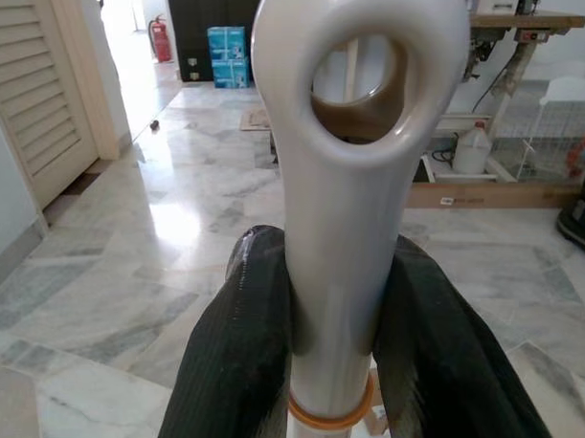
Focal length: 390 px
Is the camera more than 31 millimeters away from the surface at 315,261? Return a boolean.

true

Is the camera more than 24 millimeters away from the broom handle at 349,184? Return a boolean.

true

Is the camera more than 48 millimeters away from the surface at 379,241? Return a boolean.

true

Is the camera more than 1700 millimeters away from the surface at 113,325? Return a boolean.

false

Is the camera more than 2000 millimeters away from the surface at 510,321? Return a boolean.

false

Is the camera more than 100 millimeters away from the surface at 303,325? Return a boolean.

false

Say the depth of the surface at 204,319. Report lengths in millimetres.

68 millimeters

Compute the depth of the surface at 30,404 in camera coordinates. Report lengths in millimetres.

879 millimeters

